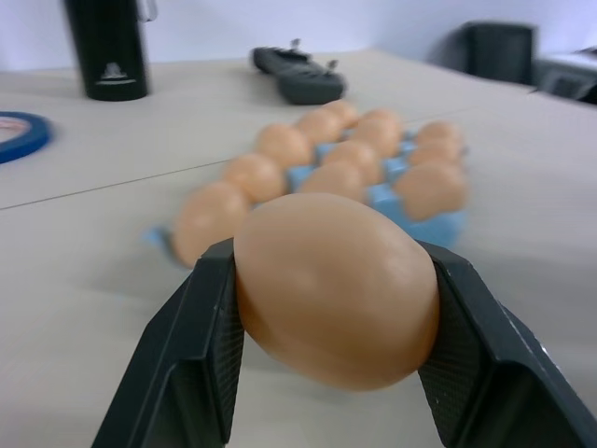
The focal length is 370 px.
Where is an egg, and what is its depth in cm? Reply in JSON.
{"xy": [339, 298], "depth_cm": 7.0}
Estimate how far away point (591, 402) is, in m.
0.134
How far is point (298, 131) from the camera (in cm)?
25.7
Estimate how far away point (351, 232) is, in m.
0.076
